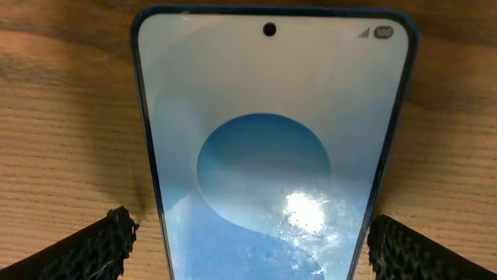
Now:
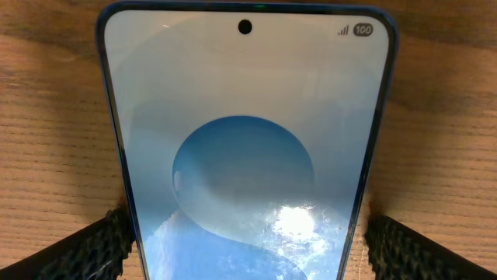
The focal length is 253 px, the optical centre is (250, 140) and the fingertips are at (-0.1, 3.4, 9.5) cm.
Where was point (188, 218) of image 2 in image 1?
[208, 207]
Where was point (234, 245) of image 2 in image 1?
[251, 234]
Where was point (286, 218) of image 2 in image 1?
[302, 210]
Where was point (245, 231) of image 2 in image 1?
[263, 222]
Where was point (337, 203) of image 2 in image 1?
[352, 197]
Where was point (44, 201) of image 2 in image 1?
[78, 189]
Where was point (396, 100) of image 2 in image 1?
[413, 100]
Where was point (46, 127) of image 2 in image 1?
[81, 122]
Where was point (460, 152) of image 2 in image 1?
[477, 151]
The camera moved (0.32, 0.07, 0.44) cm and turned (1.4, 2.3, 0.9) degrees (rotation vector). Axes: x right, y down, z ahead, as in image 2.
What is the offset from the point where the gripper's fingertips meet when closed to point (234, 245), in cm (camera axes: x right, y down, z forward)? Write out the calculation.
Same point in image 1: (251, 234)
Lens distortion: small
With the camera's turn undone = (251, 234) rotated by (-1.4, -2.3, -0.9) degrees = (242, 241)
Parallax in x = 242 - 234 = 8 px, too small to triangulate
Depth by eye: about 8.7 cm
Right of the camera = (x - centre x) * depth / focal length = (234 - 250) * 8.7 / 253 = -0.6 cm
Down from the camera = (y - centre y) * depth / focal length = (245 - 140) * 8.7 / 253 = 3.6 cm
From the fingertips = (right, down, depth) - fingertips = (-0.6, 3.6, 8.7) - (-0.1, 3.4, 9.5) = (-0.5, 0.2, -0.8) cm
Between the fingers? yes
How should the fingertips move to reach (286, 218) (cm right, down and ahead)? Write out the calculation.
Same point in image 1: (302, 210)
Lens distortion: small
With the camera's turn undone = (302, 210) rotated by (-1.4, -2.3, -0.9) degrees = (293, 215)
Parallax in x = 293 - 286 = 7 px, too small to triangulate
Depth by eye: about 8.2 cm
Right of the camera = (x - centre x) * depth / focal length = (286 - 250) * 8.2 / 253 = 1.2 cm
Down from the camera = (y - centre y) * depth / focal length = (218 - 140) * 8.2 / 253 = 2.5 cm
From the fingertips = (right, down, depth) - fingertips = (1.2, 2.5, 8.2) - (-0.1, 3.4, 9.5) = (1.3, -0.9, -1.3) cm
Between the fingers? maybe
